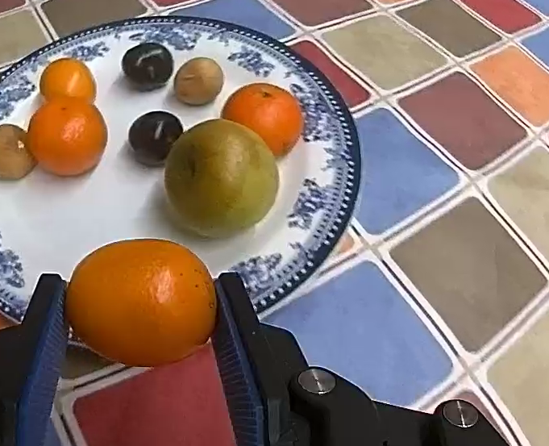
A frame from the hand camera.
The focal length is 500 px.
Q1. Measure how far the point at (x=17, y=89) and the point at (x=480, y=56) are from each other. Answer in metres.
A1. 0.317 m or so.

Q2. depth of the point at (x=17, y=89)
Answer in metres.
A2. The depth is 0.257 m.

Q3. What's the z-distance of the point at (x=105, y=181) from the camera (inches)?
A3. I'd estimate 9.3 in.

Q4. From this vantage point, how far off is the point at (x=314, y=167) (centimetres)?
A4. Its depth is about 24.2 cm.

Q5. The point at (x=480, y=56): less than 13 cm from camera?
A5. no

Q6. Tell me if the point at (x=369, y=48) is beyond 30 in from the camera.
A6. no

